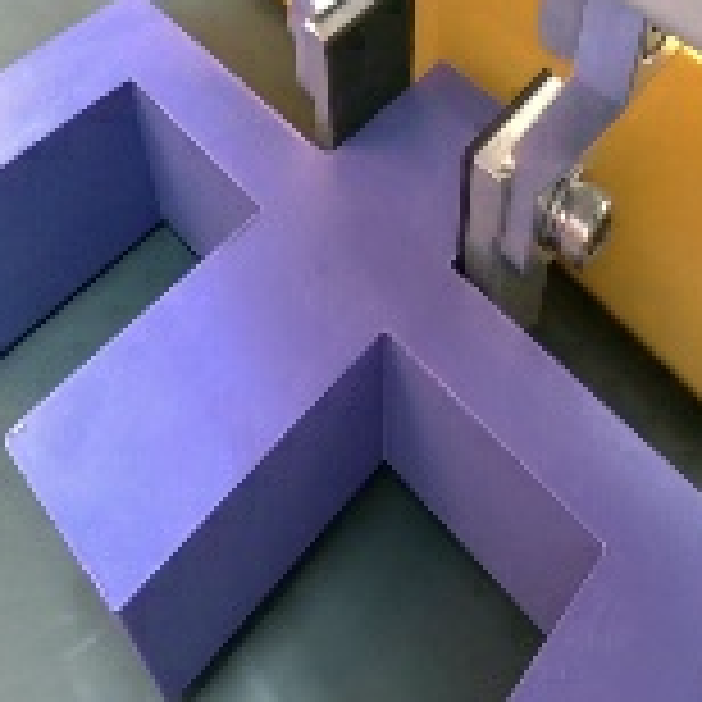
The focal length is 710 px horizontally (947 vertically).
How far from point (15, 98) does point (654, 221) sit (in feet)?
0.449

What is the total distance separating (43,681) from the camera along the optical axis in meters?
0.125

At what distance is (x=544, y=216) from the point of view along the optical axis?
4.78 inches

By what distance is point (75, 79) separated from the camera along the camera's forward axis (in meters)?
0.165

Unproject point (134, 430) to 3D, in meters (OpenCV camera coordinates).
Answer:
(-0.036, 0.010, 0.120)

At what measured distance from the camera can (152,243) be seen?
18.7 centimetres

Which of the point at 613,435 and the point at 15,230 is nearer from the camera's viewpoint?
the point at 613,435

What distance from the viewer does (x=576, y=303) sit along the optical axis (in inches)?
6.43

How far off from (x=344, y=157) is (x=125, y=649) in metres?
0.084

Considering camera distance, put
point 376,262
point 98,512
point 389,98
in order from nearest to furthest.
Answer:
point 98,512 < point 376,262 < point 389,98

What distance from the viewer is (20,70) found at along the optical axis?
167 mm

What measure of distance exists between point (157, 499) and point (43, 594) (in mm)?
36

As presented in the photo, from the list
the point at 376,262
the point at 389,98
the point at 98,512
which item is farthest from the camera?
the point at 389,98

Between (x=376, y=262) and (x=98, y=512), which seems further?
(x=376, y=262)

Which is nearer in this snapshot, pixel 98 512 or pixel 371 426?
pixel 98 512

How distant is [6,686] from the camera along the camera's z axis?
0.408ft

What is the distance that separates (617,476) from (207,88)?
0.353ft

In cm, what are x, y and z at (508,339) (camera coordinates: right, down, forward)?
(2.8, -0.1, 12.6)

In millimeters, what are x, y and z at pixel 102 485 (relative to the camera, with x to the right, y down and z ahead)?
(-39, 16, 115)

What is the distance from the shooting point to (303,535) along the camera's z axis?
0.138 meters

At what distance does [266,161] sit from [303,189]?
0.010 m

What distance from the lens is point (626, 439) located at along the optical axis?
0.115 m
